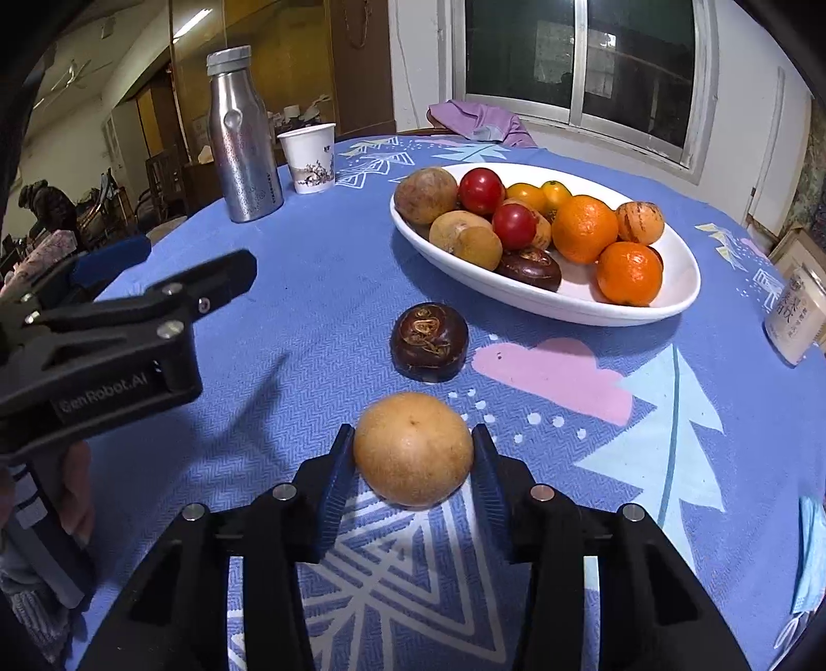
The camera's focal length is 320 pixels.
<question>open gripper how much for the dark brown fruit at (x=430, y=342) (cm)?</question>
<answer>3.6</answer>
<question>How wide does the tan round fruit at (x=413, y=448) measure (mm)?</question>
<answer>41</answer>
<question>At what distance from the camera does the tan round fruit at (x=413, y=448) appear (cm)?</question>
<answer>10.1</answer>
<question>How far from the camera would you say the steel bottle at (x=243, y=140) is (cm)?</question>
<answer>24.4</answer>
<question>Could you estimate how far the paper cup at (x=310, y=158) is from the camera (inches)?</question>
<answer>12.3</answer>
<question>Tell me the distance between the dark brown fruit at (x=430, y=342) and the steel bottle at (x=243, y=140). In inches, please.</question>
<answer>12.0</answer>
